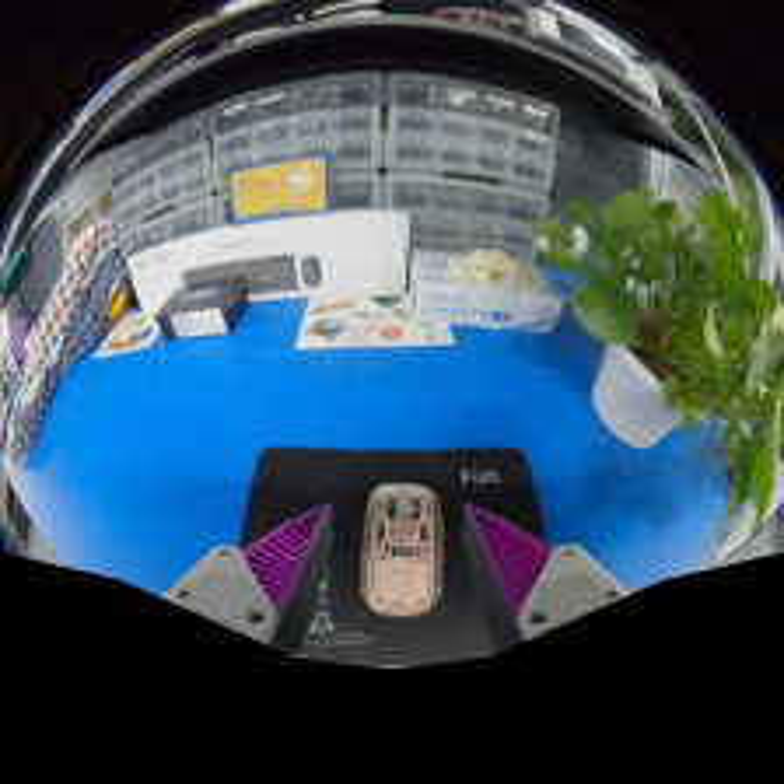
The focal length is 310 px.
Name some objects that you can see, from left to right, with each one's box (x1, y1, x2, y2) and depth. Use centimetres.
- small black box: [158, 276, 248, 340], 37.9 cm
- clear plastic drawer cabinet: [217, 172, 382, 224], 40.9 cm
- yellow box: [231, 154, 332, 224], 34.1 cm
- black mouse pad: [242, 448, 546, 665], 25.7 cm
- sticker sheet: [298, 298, 455, 350], 43.0 cm
- clear plastic drawer cabinet: [385, 172, 550, 259], 44.7 cm

